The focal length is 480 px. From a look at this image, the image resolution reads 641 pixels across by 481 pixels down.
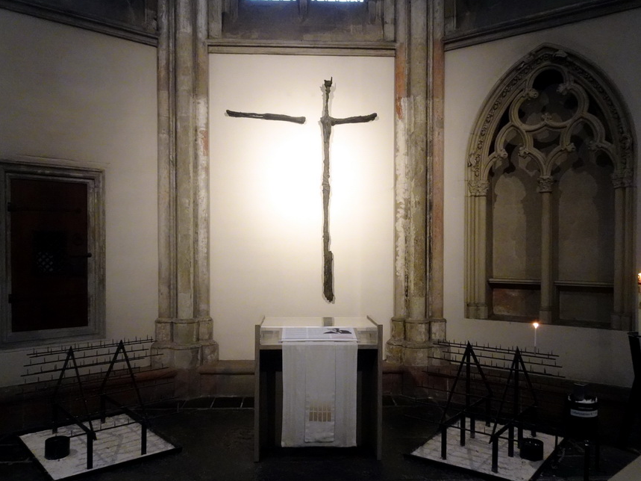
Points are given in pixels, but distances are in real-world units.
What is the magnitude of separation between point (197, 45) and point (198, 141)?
42.2 inches

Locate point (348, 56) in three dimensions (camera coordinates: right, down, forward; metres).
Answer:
(0.33, -2.11, 5.62)

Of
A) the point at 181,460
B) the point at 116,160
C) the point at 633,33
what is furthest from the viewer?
the point at 116,160

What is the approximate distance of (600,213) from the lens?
4894 millimetres

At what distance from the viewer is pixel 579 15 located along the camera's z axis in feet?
15.3

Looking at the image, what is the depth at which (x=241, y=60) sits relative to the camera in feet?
18.4

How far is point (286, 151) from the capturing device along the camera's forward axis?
221 inches

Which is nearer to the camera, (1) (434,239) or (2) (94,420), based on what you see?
(2) (94,420)

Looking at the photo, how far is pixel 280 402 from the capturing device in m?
3.84

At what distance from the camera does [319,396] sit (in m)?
3.57

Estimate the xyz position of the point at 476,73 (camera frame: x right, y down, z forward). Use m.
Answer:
(1.70, -1.82, 5.32)

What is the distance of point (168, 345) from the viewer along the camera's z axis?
207 inches

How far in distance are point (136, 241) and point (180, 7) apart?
2.63 metres

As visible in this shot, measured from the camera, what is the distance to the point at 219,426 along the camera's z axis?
4.39m

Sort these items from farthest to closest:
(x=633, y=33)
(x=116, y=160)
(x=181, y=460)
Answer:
(x=116, y=160) → (x=633, y=33) → (x=181, y=460)

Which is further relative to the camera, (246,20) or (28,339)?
(246,20)

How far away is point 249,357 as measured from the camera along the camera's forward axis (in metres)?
5.54

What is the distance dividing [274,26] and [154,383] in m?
4.24

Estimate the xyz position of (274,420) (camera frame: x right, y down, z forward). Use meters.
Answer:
(-0.37, 1.46, 3.84)

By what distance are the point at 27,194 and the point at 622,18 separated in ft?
19.0

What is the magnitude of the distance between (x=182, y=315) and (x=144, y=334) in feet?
1.53

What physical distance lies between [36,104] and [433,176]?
4126 mm
